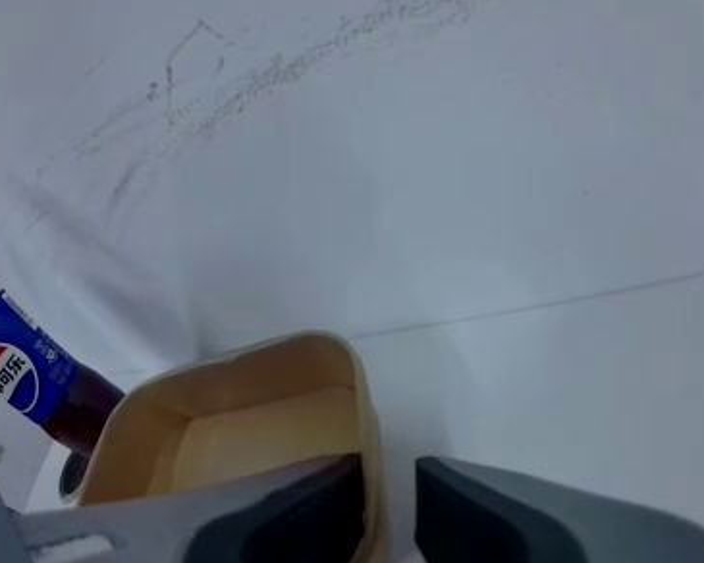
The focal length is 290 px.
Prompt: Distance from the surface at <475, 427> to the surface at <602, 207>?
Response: 11.7 centimeters

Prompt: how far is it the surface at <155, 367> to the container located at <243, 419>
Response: 15.8 centimeters

